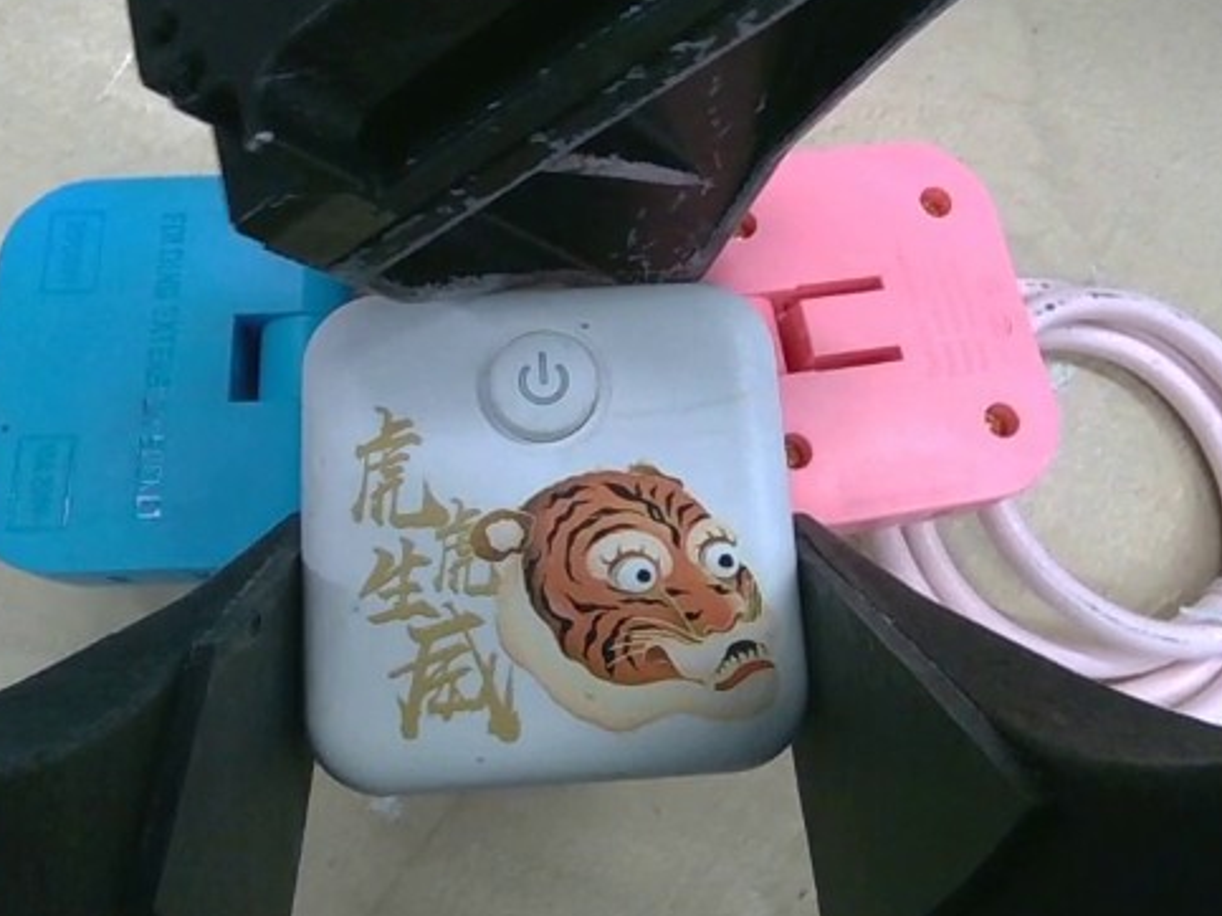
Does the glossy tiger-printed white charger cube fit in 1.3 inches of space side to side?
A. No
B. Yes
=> A
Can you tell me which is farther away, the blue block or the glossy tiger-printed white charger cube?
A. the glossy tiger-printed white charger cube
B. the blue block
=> B
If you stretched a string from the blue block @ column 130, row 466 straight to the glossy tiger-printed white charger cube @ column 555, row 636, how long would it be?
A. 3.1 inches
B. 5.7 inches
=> A
